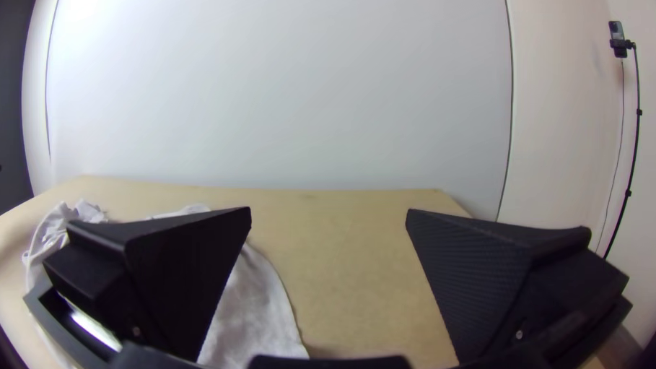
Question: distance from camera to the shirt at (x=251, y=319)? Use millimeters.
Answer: 222 millimeters

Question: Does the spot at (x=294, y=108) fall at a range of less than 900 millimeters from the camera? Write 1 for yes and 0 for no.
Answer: 1

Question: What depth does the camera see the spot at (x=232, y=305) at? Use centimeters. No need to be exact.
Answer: 24 centimeters

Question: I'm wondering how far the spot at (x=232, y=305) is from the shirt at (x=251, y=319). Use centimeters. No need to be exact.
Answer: 3 centimeters

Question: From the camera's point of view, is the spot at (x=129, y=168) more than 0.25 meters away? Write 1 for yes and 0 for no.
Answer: 1

